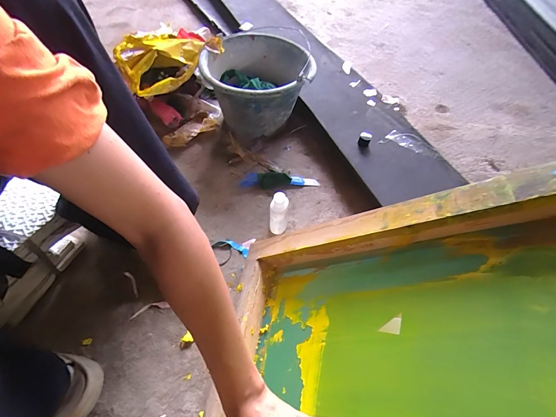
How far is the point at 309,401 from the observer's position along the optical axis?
336 mm

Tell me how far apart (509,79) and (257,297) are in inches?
43.81

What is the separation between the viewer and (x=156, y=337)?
456 mm

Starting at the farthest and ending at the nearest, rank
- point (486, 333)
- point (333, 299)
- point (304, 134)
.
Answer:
point (304, 134)
point (333, 299)
point (486, 333)

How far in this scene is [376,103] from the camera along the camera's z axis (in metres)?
0.736

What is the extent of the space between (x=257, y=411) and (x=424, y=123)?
796 mm

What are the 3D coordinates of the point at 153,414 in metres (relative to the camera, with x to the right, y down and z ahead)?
(-0.168, 0.278, 0.398)

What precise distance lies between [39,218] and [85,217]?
74 mm

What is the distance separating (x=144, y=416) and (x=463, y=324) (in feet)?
1.350

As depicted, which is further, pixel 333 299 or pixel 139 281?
pixel 139 281

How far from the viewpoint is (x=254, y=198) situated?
0.618 meters

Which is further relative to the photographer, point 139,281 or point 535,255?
point 139,281

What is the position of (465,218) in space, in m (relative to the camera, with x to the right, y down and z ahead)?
(0.199, 0.011, 0.314)

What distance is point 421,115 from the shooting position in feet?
2.727

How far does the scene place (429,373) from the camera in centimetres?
28.2

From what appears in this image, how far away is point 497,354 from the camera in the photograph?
25.6cm

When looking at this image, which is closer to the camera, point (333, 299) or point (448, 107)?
point (333, 299)

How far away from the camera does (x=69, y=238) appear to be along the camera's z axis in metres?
0.519

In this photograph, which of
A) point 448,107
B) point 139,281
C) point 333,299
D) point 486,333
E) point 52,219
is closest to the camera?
point 486,333

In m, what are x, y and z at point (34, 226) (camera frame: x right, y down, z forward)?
(-0.354, 0.027, 0.431)

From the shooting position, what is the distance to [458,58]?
1.037 metres

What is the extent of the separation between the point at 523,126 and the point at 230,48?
2.695 ft

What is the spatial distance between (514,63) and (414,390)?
50.02 inches
